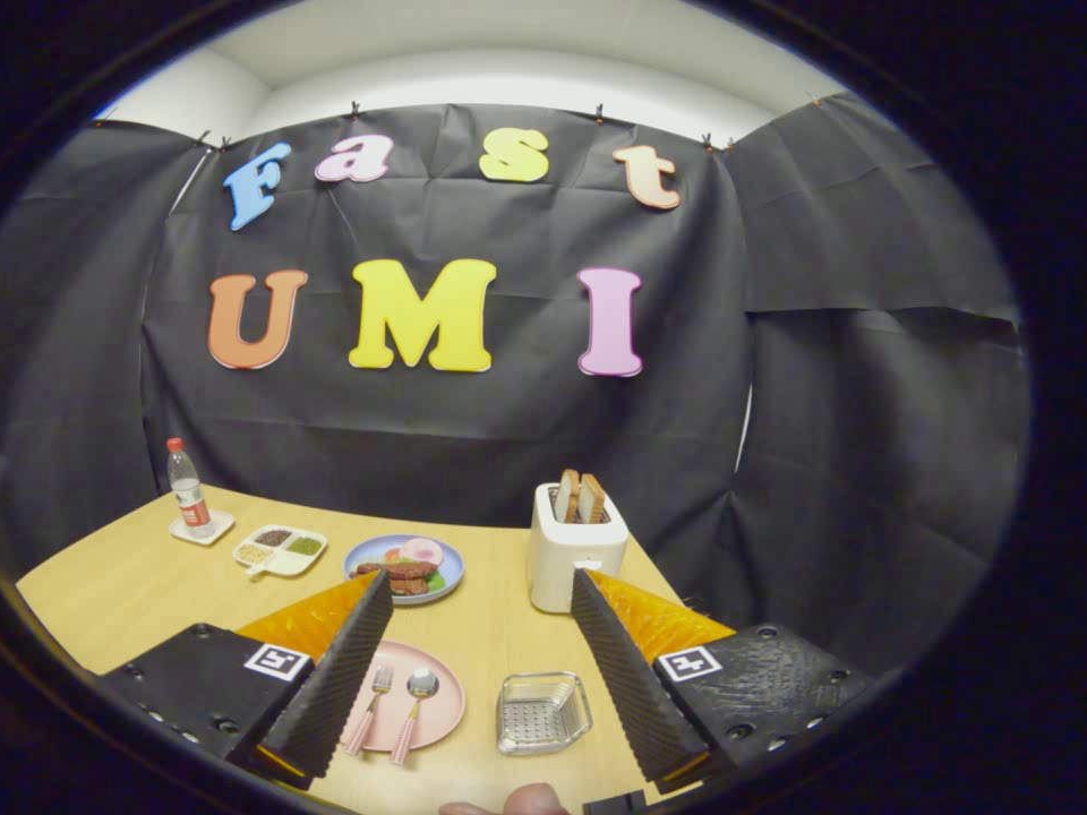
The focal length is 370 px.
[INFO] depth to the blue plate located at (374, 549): 60 cm
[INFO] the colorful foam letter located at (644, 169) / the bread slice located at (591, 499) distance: 108 cm
